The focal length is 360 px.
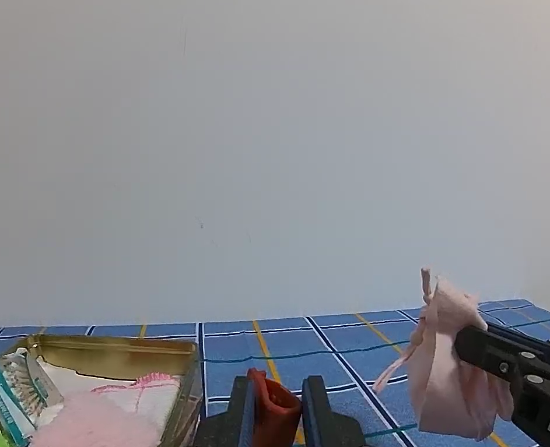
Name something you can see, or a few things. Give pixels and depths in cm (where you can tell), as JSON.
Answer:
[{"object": "pink bag", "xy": [443, 377]}, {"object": "fluffy pink puff", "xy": [90, 438], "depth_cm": 13.0}, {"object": "gold tin", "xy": [131, 346], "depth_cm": 30.4}, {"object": "dark red cloth pouch", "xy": [268, 441], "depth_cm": 10.4}]

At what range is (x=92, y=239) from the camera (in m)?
0.453

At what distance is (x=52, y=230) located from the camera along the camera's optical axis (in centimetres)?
44.2

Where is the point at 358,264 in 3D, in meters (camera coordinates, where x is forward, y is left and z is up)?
(0.514, -0.122, -0.058)

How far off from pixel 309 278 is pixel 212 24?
39.4 centimetres

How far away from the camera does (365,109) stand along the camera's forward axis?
1.599ft

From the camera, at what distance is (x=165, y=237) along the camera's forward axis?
1.544ft

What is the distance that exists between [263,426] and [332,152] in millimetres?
426

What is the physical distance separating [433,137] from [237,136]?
297 millimetres

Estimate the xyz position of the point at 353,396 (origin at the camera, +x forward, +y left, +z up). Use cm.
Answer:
(30.0, -7.4, -15.8)

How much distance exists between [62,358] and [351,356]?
1.039ft

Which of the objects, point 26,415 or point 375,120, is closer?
point 26,415

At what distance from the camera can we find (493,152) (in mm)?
524

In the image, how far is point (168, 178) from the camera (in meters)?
0.461

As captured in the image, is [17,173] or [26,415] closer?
[26,415]

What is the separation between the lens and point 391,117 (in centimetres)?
49.6

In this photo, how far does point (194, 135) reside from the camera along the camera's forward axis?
0.458m
